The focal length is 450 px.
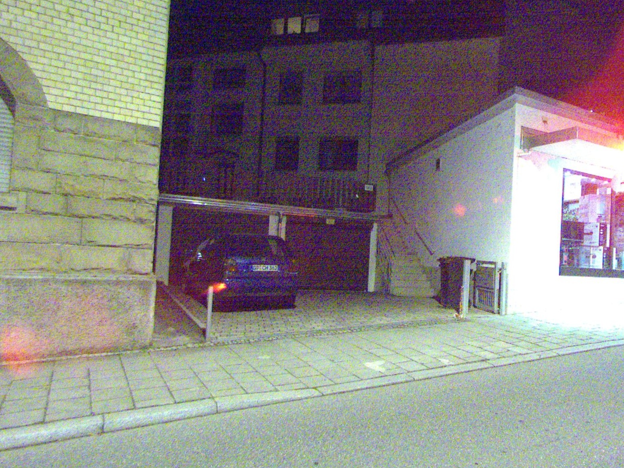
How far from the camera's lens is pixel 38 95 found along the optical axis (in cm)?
541

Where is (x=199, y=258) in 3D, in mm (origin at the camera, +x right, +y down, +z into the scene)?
(-2109, 454, 8950)

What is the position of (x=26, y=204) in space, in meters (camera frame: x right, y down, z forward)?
(-3.10, -0.31, 5.34)

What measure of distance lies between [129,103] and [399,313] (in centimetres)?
533

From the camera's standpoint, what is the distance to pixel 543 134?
321 inches

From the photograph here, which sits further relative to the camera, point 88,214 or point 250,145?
point 250,145

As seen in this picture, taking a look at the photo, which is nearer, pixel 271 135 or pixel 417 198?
pixel 417 198

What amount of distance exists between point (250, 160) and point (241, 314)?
12.3 meters

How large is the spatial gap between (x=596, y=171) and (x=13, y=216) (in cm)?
1069

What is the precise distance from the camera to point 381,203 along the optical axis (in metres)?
17.3

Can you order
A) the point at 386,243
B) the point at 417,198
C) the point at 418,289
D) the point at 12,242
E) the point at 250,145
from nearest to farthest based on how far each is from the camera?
the point at 12,242
the point at 418,289
the point at 417,198
the point at 386,243
the point at 250,145

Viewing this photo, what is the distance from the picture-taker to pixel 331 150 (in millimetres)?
20347

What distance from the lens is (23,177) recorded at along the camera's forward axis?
17.6ft

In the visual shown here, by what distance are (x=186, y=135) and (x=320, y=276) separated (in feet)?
34.0

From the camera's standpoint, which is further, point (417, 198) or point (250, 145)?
point (250, 145)

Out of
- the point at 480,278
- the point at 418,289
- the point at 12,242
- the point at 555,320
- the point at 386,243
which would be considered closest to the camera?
the point at 12,242

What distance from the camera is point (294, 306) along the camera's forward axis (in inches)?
348

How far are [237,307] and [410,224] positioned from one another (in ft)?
23.7

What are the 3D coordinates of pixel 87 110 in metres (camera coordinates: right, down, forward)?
(-2.59, -1.38, 5.63)

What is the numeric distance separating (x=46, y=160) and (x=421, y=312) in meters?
6.14

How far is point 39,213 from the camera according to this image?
5418 mm

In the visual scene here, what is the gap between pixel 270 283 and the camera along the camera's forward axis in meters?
8.32

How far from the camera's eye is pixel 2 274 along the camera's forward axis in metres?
5.22
